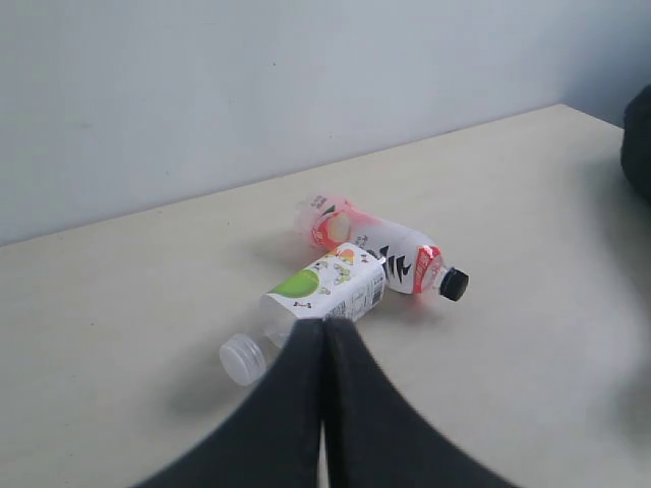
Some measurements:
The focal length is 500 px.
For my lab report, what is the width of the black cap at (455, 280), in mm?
24 mm

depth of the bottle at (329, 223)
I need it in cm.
55.0 cm

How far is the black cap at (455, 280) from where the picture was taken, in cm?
49.9 cm

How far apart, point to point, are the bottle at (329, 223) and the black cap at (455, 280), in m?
0.146 m

